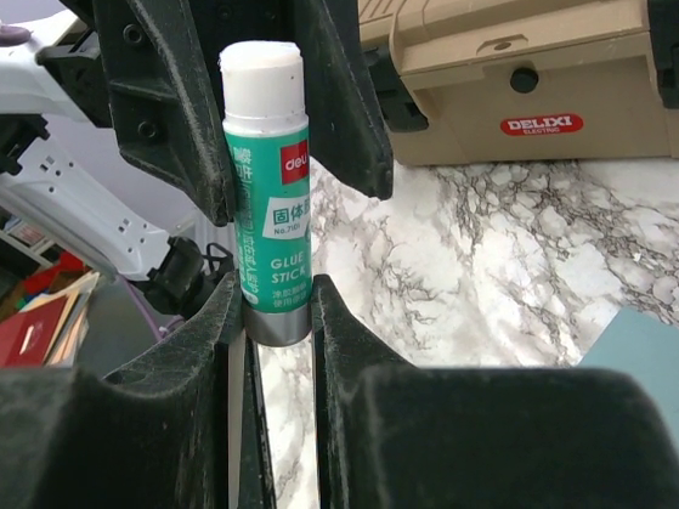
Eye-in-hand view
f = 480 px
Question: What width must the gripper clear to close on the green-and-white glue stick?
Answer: 1.6 cm.

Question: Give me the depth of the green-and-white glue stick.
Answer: 9.9 cm.

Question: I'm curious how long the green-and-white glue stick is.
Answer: 7.4 cm.

